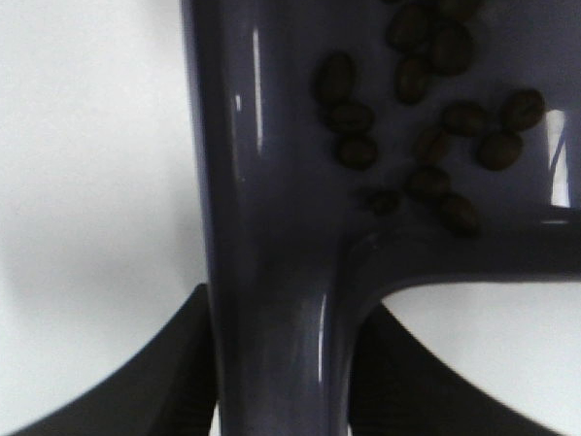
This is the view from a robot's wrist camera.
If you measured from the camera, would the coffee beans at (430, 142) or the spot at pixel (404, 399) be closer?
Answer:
spot at pixel (404, 399)
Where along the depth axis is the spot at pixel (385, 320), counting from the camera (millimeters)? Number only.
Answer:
99
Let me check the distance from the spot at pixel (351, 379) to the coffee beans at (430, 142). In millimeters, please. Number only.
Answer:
59
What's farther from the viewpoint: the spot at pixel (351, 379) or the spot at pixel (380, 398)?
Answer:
spot at pixel (351, 379)
